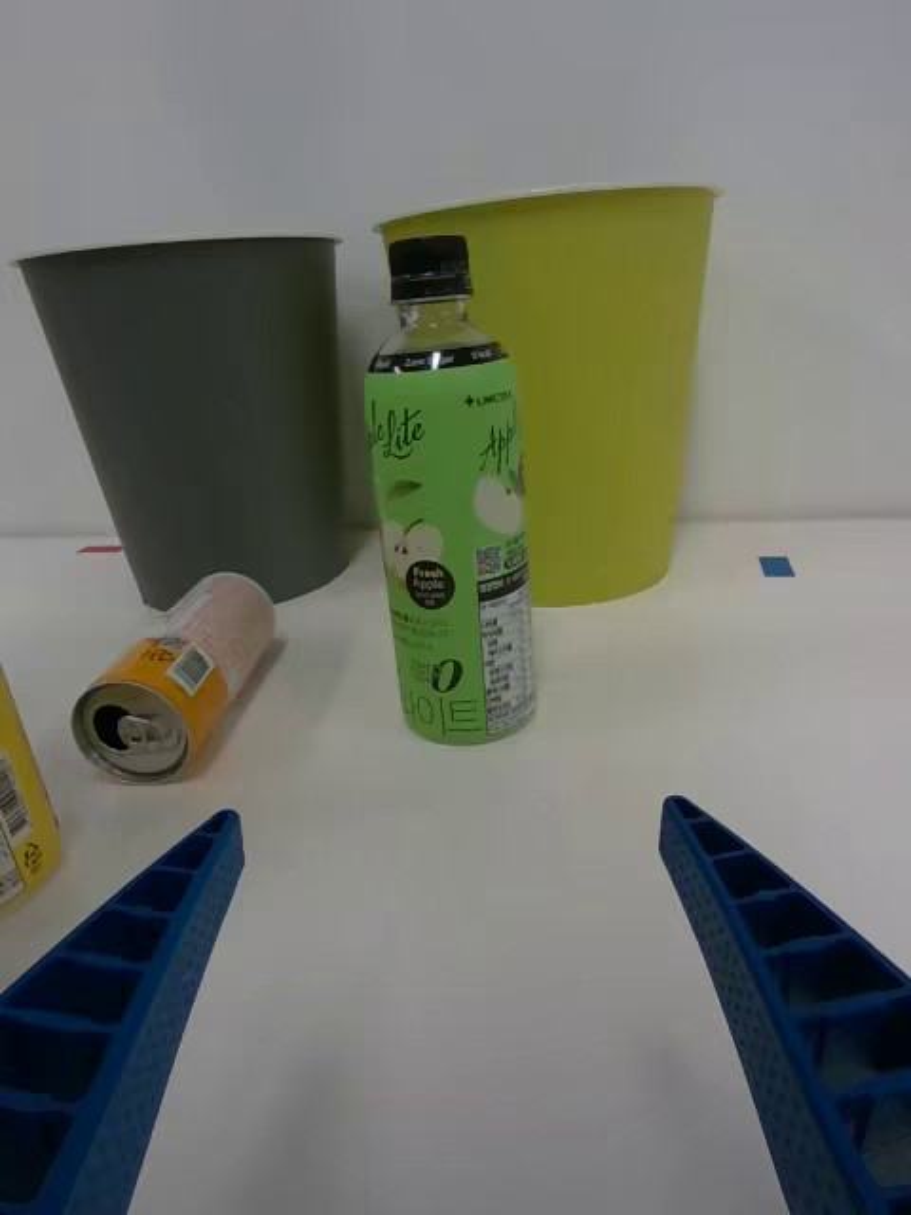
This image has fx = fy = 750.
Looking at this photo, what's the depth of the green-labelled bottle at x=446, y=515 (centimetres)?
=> 29.0
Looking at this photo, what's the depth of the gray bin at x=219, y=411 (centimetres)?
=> 44.7
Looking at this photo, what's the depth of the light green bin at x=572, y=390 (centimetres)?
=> 40.7
